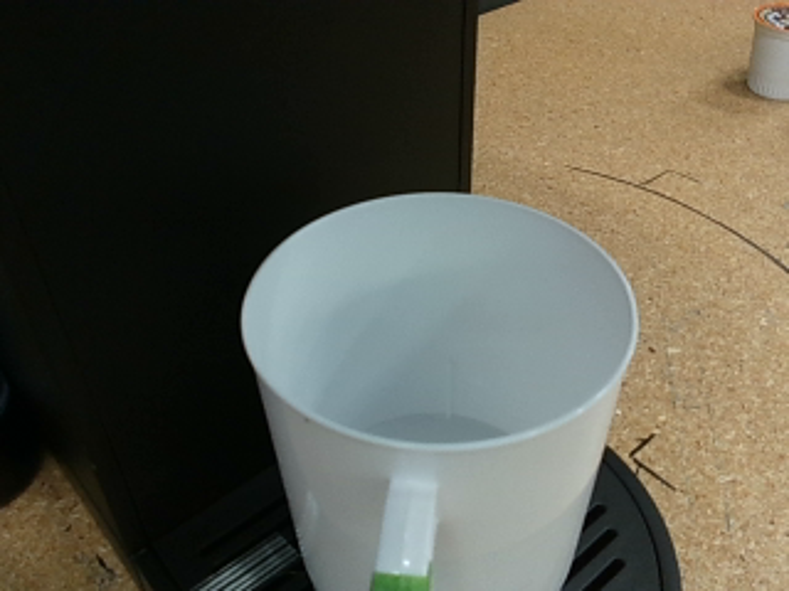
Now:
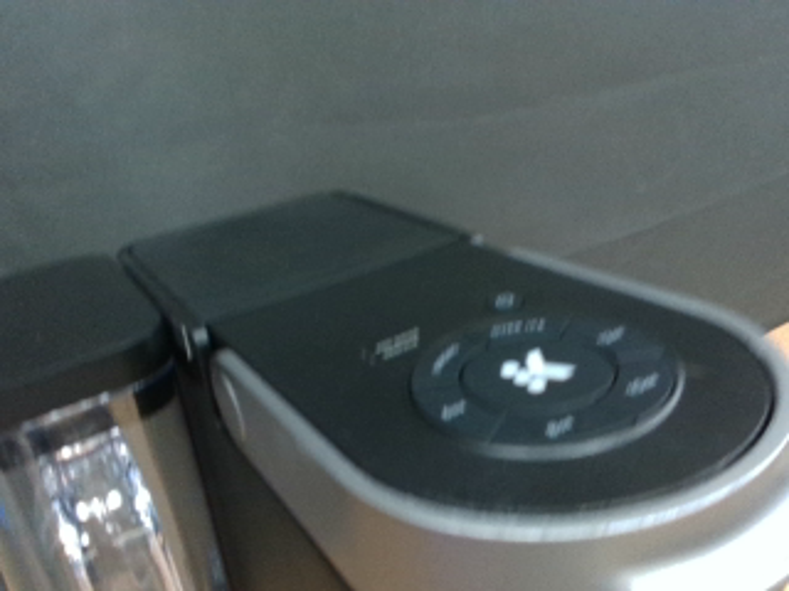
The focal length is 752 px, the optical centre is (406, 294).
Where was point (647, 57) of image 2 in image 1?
out of view
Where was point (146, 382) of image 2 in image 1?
out of view
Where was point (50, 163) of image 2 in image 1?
out of view
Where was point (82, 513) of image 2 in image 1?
out of view
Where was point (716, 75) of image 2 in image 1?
out of view
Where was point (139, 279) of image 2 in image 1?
out of view
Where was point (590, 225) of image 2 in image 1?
out of view
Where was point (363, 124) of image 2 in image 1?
out of view
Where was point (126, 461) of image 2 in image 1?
out of view
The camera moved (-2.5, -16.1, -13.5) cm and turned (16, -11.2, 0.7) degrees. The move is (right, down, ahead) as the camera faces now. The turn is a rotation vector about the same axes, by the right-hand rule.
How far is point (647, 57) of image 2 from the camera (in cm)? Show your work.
Match in image 1: out of view, so can't triangulate
Depth by eye ≈ 57.9 cm
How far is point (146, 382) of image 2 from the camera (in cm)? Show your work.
Match in image 1: out of view, so can't triangulate
Depth by eye ≈ 25.9 cm
